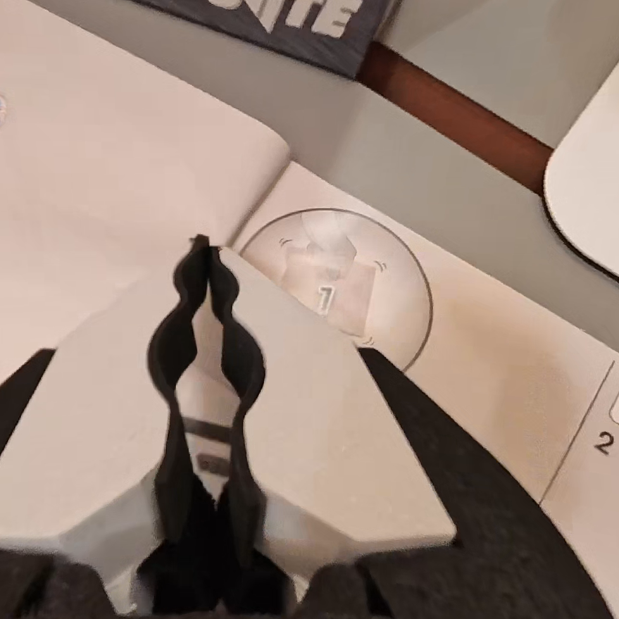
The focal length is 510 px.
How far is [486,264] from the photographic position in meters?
0.185

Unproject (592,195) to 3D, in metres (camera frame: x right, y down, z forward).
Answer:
(0.092, -0.039, 0.196)

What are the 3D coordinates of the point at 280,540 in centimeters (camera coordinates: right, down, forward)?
(-0.5, 3.2, 7.0)

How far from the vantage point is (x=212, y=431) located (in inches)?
5.83

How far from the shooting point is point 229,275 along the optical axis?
11.8cm

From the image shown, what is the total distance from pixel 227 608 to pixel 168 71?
0.602 feet

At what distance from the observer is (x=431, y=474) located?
0.253 ft

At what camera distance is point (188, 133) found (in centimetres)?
17.3

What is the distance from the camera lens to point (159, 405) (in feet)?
0.263

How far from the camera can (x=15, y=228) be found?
0.499 feet

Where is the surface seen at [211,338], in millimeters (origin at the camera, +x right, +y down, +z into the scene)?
(-33, 9, 157)

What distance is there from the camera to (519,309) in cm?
17.8

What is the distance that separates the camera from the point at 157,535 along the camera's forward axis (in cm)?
6.9
